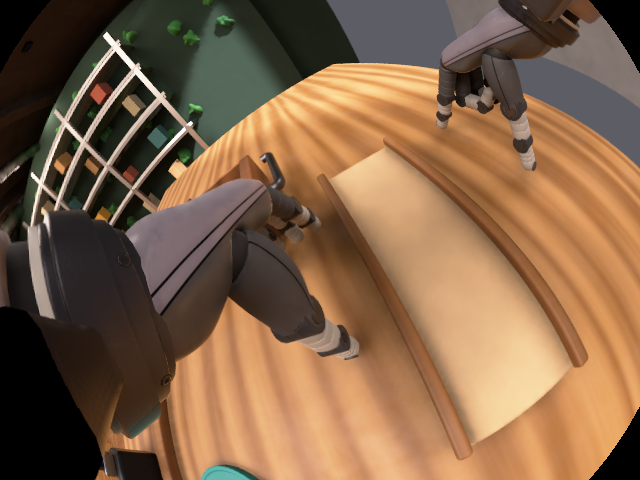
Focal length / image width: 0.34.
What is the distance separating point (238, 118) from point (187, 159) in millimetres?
868

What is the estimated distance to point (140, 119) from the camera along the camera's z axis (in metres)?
1.537

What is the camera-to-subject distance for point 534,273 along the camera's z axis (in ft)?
0.286

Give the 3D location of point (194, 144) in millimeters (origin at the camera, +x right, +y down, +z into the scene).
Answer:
(-1680, -1279, 2380)

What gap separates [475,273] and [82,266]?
178mm

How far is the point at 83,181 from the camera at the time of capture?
1794 mm

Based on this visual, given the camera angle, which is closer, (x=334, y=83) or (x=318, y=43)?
(x=334, y=83)

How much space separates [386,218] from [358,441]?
17.8 cm

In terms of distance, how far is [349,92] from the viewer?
429 mm

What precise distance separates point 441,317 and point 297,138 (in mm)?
388

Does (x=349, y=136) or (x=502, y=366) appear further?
(x=349, y=136)

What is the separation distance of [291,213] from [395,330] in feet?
0.376

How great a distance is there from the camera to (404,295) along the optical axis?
13.7cm

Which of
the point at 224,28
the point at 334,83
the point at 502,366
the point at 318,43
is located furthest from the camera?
the point at 318,43

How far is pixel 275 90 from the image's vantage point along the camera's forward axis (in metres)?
2.305

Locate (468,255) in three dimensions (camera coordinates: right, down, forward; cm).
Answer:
(10.4, 1.1, 12.8)

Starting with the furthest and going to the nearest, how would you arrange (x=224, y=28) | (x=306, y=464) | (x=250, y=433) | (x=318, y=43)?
(x=318, y=43) → (x=224, y=28) → (x=250, y=433) → (x=306, y=464)

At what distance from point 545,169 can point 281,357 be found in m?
0.322

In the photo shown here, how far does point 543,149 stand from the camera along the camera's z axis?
0.137 meters

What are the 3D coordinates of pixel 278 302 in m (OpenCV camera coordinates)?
(-0.016, 0.024, 0.080)

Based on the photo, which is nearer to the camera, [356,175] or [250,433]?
[250,433]

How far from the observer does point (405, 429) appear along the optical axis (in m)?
0.096

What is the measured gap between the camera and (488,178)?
0.162m
